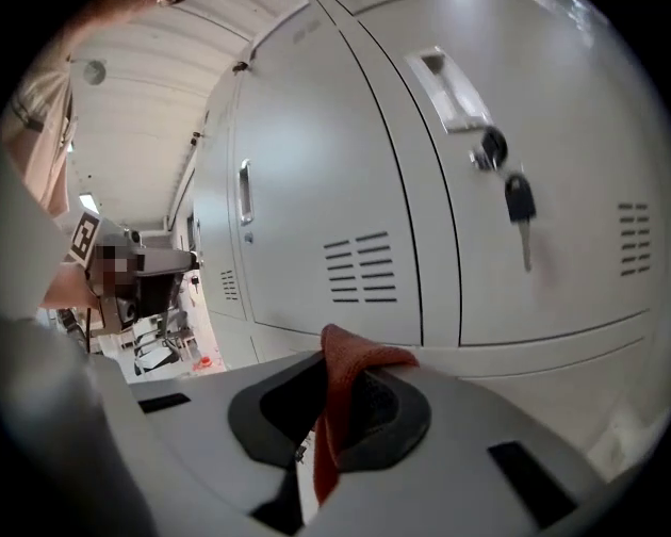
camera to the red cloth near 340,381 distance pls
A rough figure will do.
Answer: 0.08 m
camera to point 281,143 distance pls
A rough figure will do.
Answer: 0.18 m
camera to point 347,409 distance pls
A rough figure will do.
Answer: 0.08 m
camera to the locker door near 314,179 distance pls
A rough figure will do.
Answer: 0.16 m
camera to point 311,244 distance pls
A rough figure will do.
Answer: 0.17 m
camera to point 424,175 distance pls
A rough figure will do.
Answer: 0.11 m
